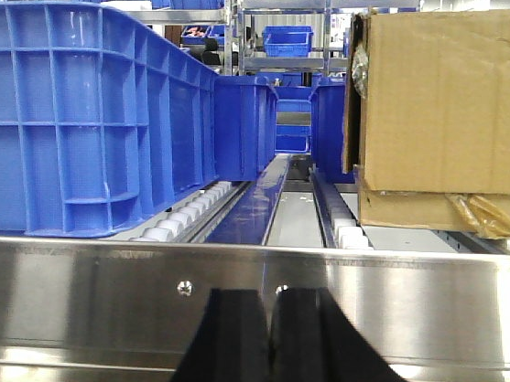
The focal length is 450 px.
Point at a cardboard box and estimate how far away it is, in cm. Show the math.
Location: (455, 117)
Edges: (452, 13), (452, 229)
Apparent size = 229 − 13 = 216 px
Real size ≈ 18.5 cm
Distance from the camera = focal length × real size / apparent size = 450 × 18.5 / 216 = 38.5 cm
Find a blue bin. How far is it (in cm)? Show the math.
Location: (245, 100)
Edges: (245, 76), (245, 180)
Apparent size = 180 − 76 = 104 px
Real size ≈ 16.9 cm
Distance from the camera = focal length × real size / apparent size = 450 × 16.9 / 104 = 73.1 cm
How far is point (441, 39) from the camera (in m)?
0.383
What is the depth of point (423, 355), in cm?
25.9
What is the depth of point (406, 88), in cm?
39.3
